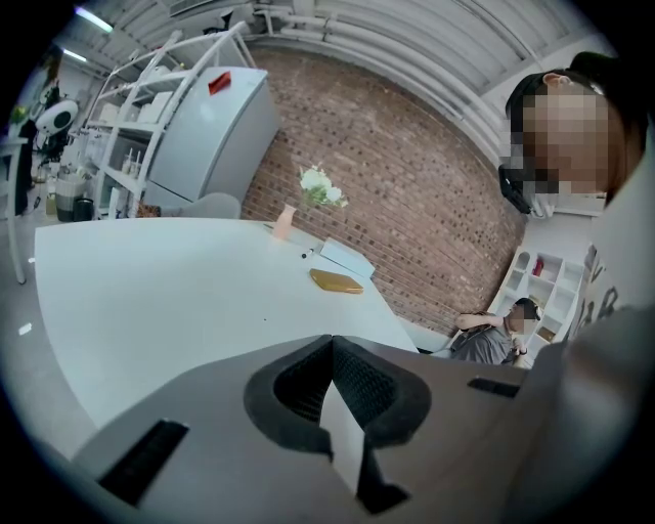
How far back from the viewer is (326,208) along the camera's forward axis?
1.295 meters

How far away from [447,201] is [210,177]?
6.448 feet

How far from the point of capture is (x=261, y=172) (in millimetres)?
1190

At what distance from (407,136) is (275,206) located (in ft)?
4.592

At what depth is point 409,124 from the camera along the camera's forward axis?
1114mm

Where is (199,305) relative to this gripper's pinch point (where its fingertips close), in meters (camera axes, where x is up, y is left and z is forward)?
(0.002, 0.153, 0.026)

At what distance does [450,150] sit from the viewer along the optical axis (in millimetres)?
1176

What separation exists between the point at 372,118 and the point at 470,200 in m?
1.339

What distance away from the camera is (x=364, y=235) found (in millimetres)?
1363

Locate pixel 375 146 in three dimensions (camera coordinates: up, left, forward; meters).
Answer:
(1.002, -0.389, 1.174)

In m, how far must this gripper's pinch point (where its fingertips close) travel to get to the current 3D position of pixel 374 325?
0.216

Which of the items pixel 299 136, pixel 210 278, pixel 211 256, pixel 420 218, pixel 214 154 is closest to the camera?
pixel 210 278

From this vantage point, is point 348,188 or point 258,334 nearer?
point 258,334

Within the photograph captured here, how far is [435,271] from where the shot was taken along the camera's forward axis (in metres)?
1.478

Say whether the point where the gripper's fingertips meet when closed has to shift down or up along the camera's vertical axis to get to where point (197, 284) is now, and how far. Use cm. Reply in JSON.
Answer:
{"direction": "up", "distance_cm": 2.1}

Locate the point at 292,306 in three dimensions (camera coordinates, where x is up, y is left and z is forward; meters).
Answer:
(-0.074, 0.061, 0.231)

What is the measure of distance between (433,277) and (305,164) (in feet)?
5.563

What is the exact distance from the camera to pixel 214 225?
368mm

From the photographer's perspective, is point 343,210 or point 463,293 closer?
point 343,210

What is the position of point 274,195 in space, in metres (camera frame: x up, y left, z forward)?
(0.551, 0.492, 1.248)

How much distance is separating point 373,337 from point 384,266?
1267 mm

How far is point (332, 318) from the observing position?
25.2cm

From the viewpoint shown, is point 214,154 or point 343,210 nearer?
point 214,154

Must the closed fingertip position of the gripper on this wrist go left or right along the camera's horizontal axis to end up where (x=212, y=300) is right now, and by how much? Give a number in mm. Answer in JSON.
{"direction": "left", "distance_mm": 149}

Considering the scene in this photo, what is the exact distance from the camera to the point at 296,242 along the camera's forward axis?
26.72 inches

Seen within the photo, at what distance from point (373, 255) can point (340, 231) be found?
0.376m

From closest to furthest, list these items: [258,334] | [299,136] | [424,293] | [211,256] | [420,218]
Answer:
[258,334]
[211,256]
[299,136]
[420,218]
[424,293]
